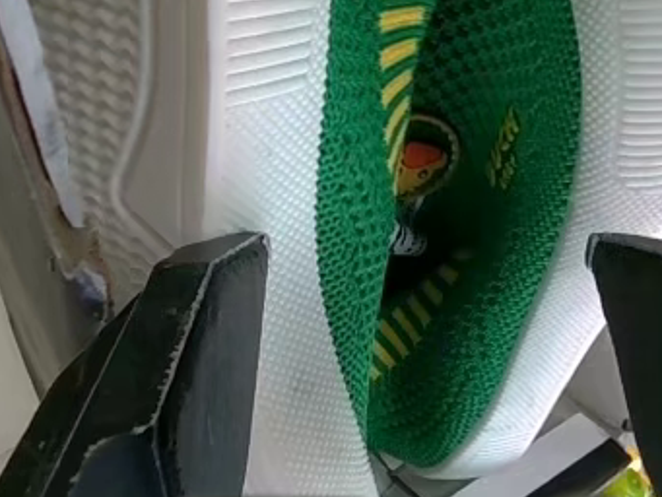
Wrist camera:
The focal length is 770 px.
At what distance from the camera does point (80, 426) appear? 2.5 in, roughly.
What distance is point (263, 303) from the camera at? Depth: 4.0 in.
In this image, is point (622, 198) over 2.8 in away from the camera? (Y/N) Y.
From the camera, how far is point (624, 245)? I'd say 3.9 in.
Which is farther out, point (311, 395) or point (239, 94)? Looks like point (311, 395).
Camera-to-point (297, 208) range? Point (297, 208) sits about 4.2 in away.
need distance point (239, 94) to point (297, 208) Straight line: 0.7 in.
